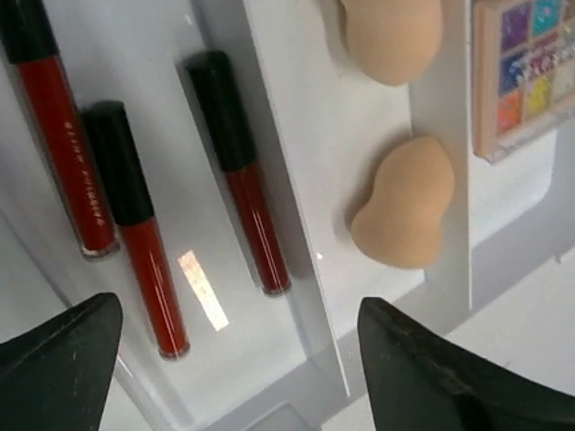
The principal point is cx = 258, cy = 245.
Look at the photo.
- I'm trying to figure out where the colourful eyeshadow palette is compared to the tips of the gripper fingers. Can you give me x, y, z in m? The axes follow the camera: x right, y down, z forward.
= (0.125, -0.100, 0.071)
